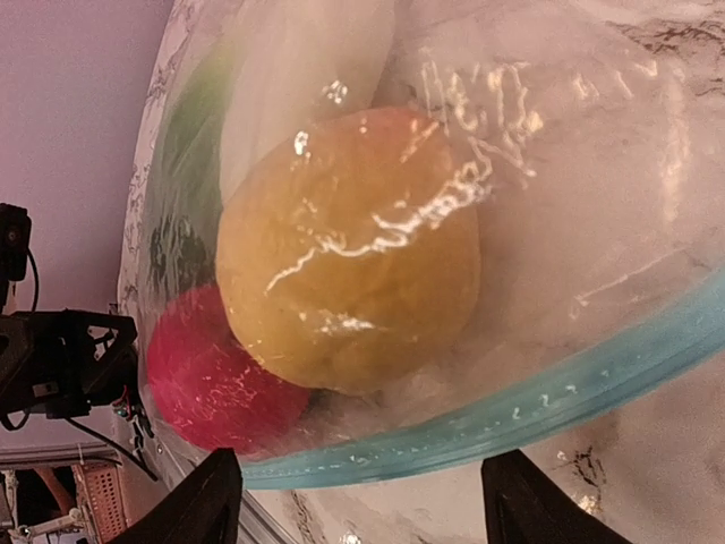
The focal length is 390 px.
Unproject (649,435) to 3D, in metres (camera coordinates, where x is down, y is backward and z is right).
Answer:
(0.047, -0.082, 0.084)

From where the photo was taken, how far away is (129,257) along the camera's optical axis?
482 mm

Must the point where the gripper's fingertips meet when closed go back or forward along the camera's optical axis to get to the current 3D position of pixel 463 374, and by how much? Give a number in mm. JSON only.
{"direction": "forward", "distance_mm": 35}

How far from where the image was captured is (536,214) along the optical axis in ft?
0.371

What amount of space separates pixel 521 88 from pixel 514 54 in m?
0.015

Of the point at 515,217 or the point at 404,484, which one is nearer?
the point at 515,217

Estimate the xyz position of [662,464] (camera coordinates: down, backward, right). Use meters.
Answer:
(0.056, -0.078, 0.088)

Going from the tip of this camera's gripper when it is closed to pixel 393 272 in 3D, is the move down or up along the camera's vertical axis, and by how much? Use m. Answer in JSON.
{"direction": "up", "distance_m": 0.050}

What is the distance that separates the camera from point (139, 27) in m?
0.524

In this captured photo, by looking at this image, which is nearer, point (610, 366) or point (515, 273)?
point (610, 366)

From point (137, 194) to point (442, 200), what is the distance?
50.0cm

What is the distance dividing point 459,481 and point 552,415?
4.5 cm

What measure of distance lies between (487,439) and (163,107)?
0.491m

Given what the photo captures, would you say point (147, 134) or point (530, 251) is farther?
point (147, 134)

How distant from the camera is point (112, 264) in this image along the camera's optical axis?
57.5 centimetres

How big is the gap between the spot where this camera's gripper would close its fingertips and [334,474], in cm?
9.2

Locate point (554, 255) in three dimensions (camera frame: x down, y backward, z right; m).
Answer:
(-0.004, -0.108, 0.061)

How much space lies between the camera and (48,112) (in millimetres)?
453

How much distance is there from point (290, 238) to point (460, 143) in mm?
75

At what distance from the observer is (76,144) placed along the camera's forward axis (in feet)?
1.631

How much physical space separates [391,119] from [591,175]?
0.205ft

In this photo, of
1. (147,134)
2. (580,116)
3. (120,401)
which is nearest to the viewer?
(580,116)

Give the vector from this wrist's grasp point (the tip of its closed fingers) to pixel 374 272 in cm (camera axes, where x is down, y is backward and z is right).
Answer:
(-5.0, 0.0, 0.3)

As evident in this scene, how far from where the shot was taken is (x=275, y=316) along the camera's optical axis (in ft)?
0.329

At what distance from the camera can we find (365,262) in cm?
9.5

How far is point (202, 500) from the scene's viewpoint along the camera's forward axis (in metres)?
0.067

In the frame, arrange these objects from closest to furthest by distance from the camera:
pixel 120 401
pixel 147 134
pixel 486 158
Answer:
pixel 486 158 → pixel 120 401 → pixel 147 134
